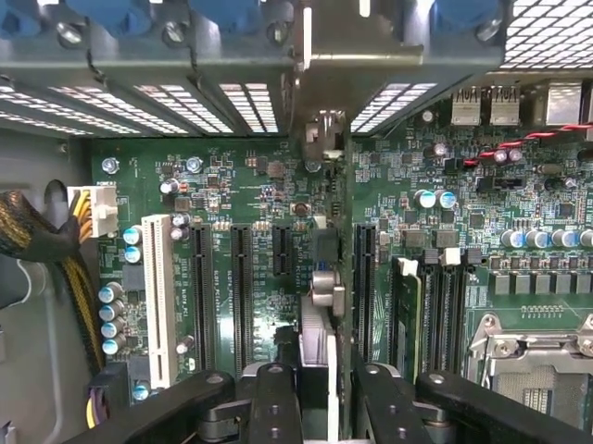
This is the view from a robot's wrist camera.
> Find the depth of point <390, 135>. (in cm) Digits only.
18.0
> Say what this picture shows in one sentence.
It shows the inside of an open computer case with a green motherboard, and a black gripper reaching in from the bottom.
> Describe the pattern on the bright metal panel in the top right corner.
A grid of small openings
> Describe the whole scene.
A green circuit board full of slots, capacitors and small components sits inside a grey metal case. Metal brackets with vents run along the top, and a bundle of cables is on the left. Black gripper fingers come in from the bottom edge.
> depth of point <577, 357>
(in cm) Digits only.
18.9
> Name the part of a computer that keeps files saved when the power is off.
The storage drive
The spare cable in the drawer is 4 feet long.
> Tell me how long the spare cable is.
The spare cable is 4 feet long.
